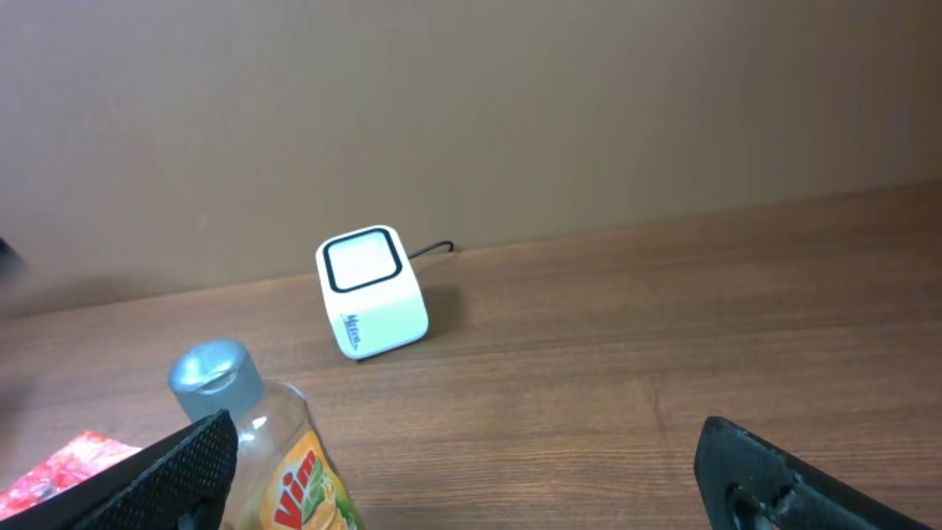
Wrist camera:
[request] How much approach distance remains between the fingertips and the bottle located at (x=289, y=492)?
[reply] 7.5 centimetres.
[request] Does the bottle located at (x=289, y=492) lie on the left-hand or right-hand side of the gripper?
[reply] Left.
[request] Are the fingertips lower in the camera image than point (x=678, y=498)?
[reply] No.
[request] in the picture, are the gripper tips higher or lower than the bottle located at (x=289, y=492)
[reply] Higher.
